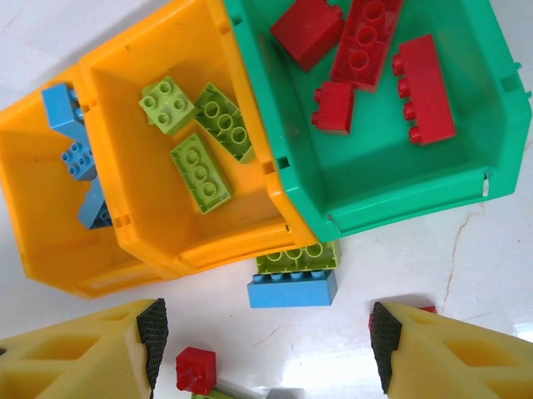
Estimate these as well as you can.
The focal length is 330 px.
Operator: If the jaws kept going straight ahead, would they pass within 4 centimeters of the green bin at pixel [383, 166]? Answer yes or no.
Robot: No
Operator: left/right distance from the fingertips to the containers at pixel [237, 67]
Answer in cm.
Robot: Left by 1.9 centimeters
Operator: How far away from the viewer does the containers at pixel [237, 67] sit? Answer in cm.
Robot: 19.4 centimeters
Operator: How far does the green bin at pixel [383, 166] lie from the point of view of this shot? Answer in cm.
Robot: 23.8 centimeters
